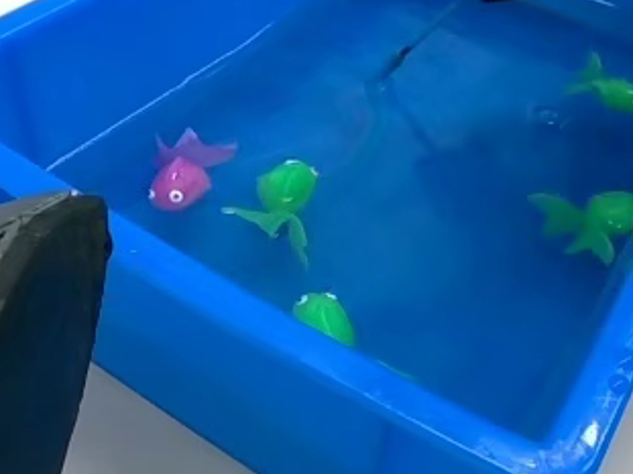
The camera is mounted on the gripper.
pixel column 485, row 344 depth from viewpoint = 227 millimeters
spatial distance pixel column 395, row 387 to pixel column 29, row 291 = 86 millimeters
depth reading for pixel column 395, row 387 = 144 millimeters
pixel column 29, row 291 depth estimate = 71 millimeters
